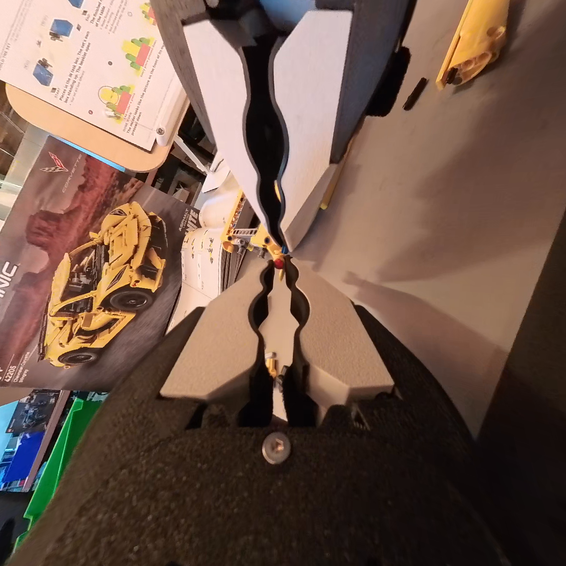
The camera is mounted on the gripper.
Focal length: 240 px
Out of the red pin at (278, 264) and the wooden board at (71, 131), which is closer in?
the red pin
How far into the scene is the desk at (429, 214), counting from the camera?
approx. 150 millimetres
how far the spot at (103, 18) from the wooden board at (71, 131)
approx. 187 millimetres
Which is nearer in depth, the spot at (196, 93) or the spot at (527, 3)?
the spot at (196, 93)
